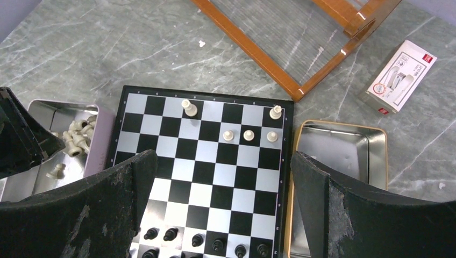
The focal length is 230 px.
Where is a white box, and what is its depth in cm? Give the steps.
Position in the image: (386, 94)
Edges: (375, 108), (419, 47)
Size in pixels = √((419 - 375)² + (108 - 47)²) = 75 px
Real size ≈ 11.4 cm
Distance from the camera = focal length · real size / size in pixels = 230 · 11.4 / 75 = 35.0 cm
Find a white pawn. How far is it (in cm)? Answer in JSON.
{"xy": [190, 108], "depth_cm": 34.5}
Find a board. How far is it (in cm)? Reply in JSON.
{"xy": [217, 198], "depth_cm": 34.0}
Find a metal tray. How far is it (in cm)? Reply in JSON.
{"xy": [347, 146], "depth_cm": 35.8}
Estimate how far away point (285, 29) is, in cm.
40.8
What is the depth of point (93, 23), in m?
0.436
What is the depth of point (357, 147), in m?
0.357
